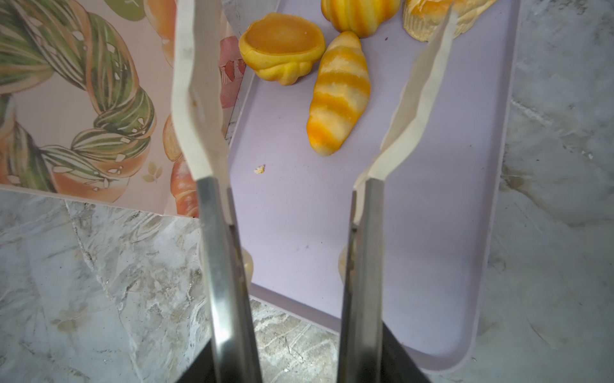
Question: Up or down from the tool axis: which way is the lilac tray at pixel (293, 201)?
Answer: down

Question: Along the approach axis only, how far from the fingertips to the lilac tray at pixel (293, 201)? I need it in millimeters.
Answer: roughly 144 mm

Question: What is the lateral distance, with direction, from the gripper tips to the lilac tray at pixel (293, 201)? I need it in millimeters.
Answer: left: 8 mm

